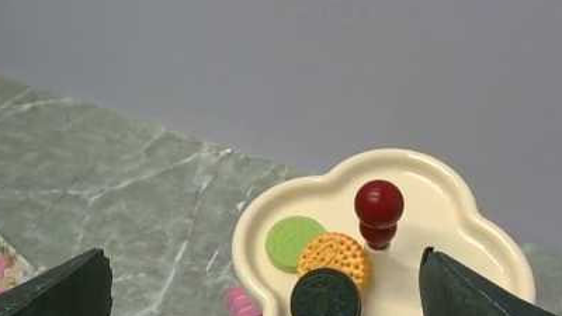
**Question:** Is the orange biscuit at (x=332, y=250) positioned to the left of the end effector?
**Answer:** no

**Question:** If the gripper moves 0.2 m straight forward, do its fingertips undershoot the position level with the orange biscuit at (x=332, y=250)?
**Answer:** no

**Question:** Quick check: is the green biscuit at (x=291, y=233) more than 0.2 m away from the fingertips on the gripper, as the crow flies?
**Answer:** yes

